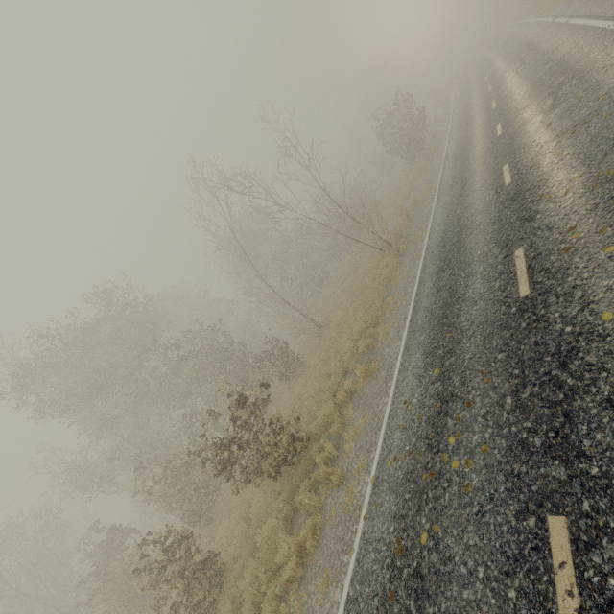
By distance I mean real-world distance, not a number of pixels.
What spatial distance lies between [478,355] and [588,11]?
53.9 feet

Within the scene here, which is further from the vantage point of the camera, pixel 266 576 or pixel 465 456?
pixel 266 576

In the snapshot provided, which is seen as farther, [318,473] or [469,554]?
[318,473]

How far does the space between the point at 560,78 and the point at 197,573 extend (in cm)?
1885

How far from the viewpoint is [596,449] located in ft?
10.2

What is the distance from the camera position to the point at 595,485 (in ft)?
9.67

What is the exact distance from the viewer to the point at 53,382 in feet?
53.3

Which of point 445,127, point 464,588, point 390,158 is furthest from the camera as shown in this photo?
point 390,158

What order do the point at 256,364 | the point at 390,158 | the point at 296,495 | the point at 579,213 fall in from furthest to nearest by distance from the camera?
the point at 390,158 → the point at 256,364 → the point at 296,495 → the point at 579,213

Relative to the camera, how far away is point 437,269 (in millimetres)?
9547

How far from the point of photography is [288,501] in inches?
370

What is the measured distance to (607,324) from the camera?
3783 millimetres

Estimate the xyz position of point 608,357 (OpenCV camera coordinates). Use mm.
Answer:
(3484, 582, 3545)

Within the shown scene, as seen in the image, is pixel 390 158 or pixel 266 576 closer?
pixel 266 576

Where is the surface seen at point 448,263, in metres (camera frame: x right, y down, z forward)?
(4.18, -1.29, 9.07)

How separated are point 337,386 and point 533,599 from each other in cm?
905

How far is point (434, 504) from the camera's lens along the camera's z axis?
4.46 metres

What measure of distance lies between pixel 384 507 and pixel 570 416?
11.1 feet

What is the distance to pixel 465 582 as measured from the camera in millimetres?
3447

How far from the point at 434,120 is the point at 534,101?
29500 millimetres

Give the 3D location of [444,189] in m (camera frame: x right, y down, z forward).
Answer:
(6.53, -5.58, 14.57)

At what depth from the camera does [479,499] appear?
3.89 m
